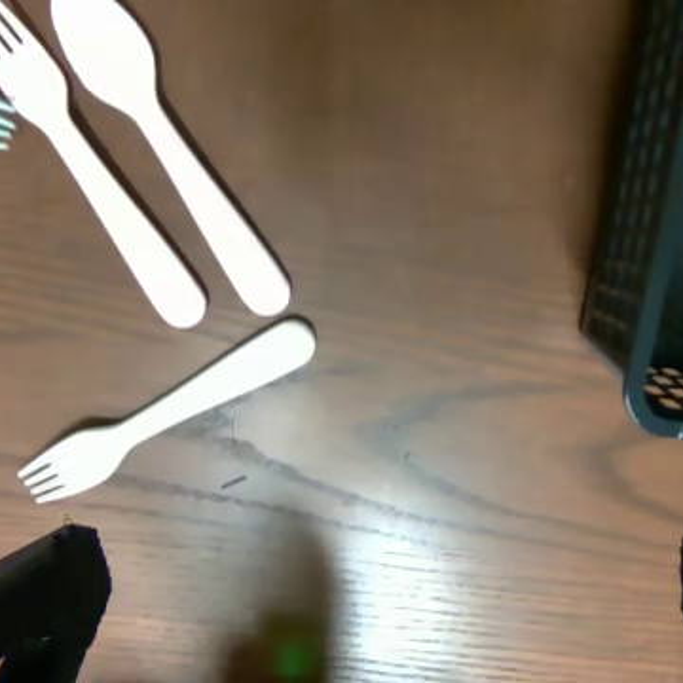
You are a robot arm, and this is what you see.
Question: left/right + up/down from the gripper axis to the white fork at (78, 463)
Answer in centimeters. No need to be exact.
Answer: left: 15 cm, down: 11 cm

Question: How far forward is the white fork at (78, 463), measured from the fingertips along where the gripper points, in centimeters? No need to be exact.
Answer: 17 cm

